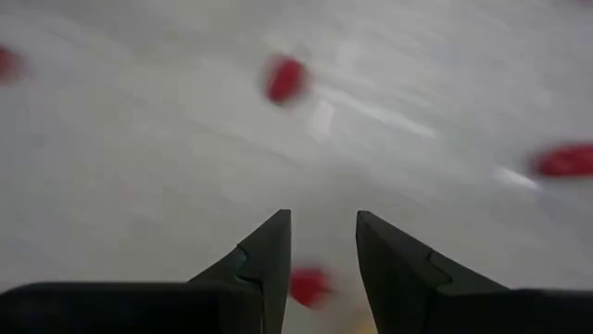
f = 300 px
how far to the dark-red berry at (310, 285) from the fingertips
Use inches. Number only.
6.5
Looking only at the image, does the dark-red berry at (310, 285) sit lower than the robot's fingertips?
yes
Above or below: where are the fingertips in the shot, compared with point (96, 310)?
above
